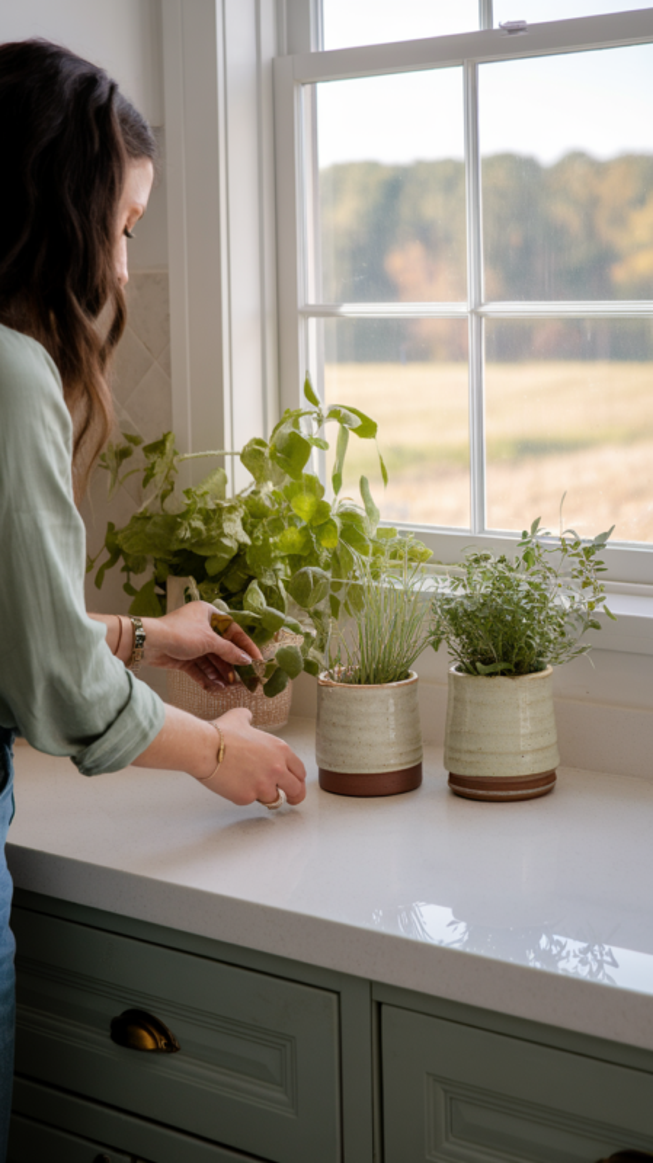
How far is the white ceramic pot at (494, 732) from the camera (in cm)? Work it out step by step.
Edges: (499, 675), (499, 800)
Actual size ≈ 14.2 cm
Size in pixels = 800 - 675 = 125 px
Focal length ≈ 1110 px
Distance from the camera = focal length · actual size / size in pixels = 1110 · 14.2 / 125 = 126.1 cm
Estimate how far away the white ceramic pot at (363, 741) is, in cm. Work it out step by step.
Edges: (369, 684), (369, 796)
Actual size ≈ 13.1 cm
Size in pixels = 796 - 684 = 112 px
Distance from the camera = focal length · actual size / size in pixels = 1110 · 13.1 / 112 = 129.8 cm
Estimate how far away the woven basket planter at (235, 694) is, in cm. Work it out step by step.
Edges: (190, 577), (190, 712)
Actual size ≈ 18.5 cm
Size in pixels = 712 - 577 = 135 px
Distance from the camera = focal length · actual size / size in pixels = 1110 · 18.5 / 135 = 152.1 cm
